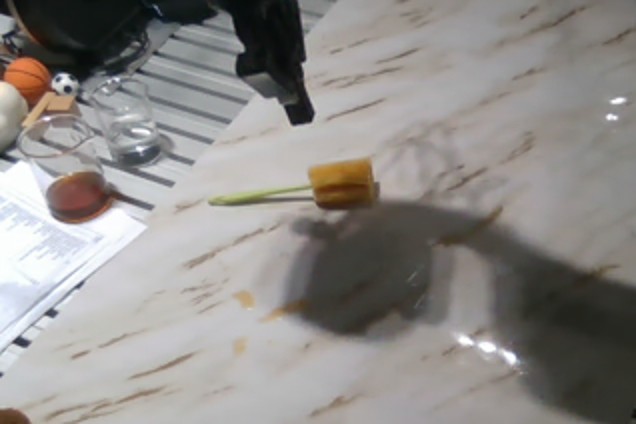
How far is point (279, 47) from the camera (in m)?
0.777
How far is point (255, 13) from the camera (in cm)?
74.7
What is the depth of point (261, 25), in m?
0.751
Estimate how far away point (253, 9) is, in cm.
74.2
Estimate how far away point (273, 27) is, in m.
0.764
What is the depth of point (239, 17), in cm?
74.2
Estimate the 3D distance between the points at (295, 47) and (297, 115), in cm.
5.9
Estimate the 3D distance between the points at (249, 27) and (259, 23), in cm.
0.9
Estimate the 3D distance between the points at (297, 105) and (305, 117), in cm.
1.7
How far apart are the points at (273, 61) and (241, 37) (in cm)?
4.8
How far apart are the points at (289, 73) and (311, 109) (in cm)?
5.5
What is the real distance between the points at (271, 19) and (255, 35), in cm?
2.8
